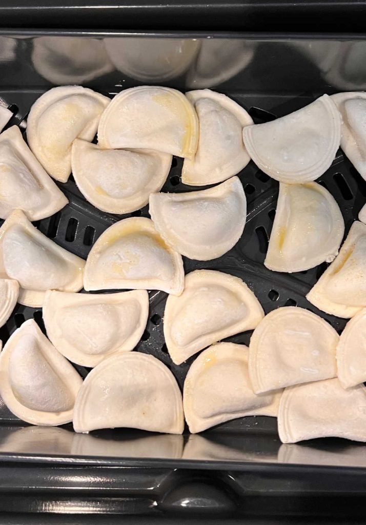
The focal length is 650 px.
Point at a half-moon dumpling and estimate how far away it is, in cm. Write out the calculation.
Position in the image: (130, 396)
Edges: (78, 397), (180, 396)
Apparent size = sqrt((180 - 78)^2 + (397 - 396)^2) = 102 px
Physical size ≈ 7.1 cm
Distance = focal length * physical size / apparent size = 650 * 7.1 / 102 = 45.2 cm
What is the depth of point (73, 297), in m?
0.457
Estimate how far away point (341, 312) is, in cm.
45.4
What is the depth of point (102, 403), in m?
0.442
